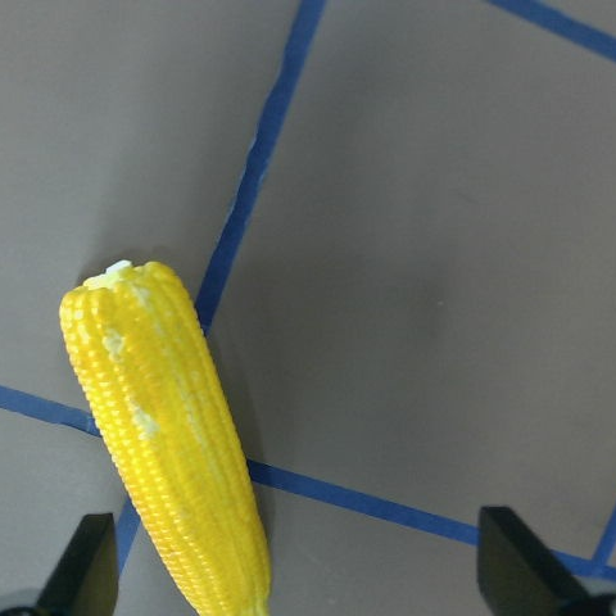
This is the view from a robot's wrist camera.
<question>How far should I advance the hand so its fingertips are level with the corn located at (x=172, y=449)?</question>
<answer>7.9 centimeters</answer>
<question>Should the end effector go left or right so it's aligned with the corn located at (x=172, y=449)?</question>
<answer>Left</answer>
